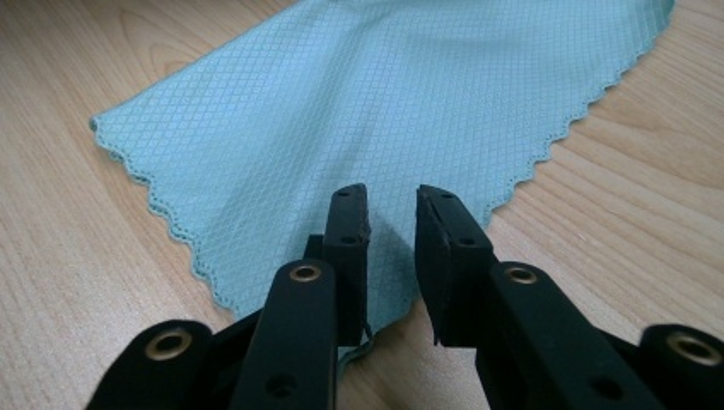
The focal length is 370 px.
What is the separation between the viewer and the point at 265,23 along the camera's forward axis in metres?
0.16

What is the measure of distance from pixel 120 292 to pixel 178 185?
37 millimetres

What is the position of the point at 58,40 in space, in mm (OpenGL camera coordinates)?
(-130, 71, -159)

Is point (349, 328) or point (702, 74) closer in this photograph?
point (349, 328)

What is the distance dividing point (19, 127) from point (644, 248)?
8.69 inches

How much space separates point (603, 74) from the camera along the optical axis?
0.16 metres

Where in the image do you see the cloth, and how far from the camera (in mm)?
(376, 103), 142 mm

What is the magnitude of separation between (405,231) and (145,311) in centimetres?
7.6

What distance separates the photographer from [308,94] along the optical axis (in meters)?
0.14

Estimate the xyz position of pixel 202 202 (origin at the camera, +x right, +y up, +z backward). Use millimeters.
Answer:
(-52, 1, -121)

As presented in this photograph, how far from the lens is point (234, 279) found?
0.10m

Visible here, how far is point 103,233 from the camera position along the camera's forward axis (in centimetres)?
11.5

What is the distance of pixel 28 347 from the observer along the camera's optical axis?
0.10m

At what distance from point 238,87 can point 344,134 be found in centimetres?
4.6

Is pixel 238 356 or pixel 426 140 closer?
pixel 238 356

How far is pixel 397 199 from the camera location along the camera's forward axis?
0.11m

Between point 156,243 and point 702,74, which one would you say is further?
point 702,74

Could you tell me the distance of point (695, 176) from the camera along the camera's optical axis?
13.3cm
